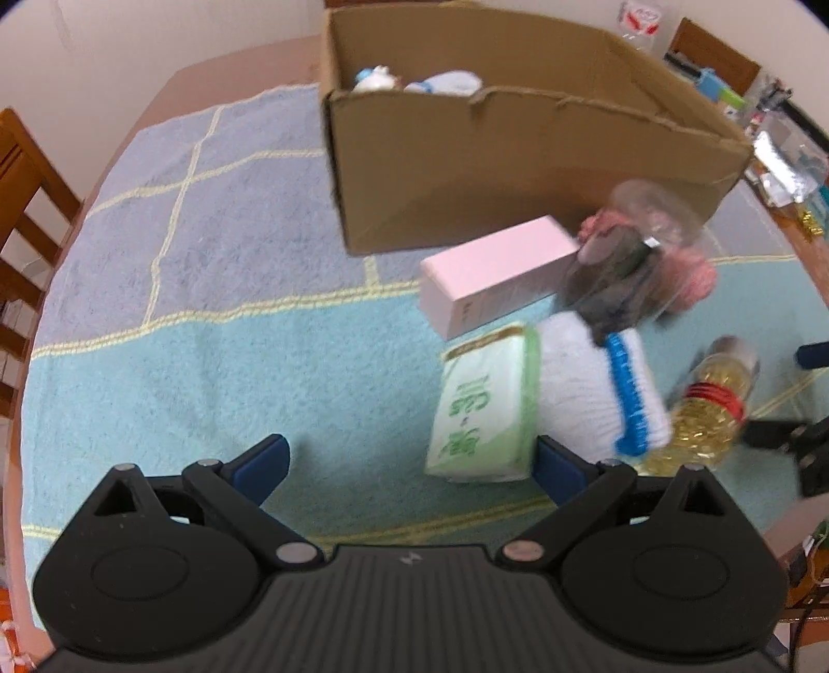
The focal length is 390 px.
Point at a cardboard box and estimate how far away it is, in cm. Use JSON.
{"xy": [518, 171], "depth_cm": 17.9}
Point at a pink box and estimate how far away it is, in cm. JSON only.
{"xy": [492, 275], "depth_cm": 17.4}
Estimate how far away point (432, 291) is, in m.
0.183
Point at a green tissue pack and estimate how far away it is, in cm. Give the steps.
Position in the image: (482, 409)
Endpoints: (476, 480), (502, 327)
Apparent size = sqrt((502 - 476)^2 + (480 - 327)^2) = 155 px
Physical size: about 6.2 cm
Depth = focal length * physical size / apparent size = 390 * 6.2 / 155 = 15.6 cm
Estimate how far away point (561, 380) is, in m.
0.152
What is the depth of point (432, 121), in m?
0.148
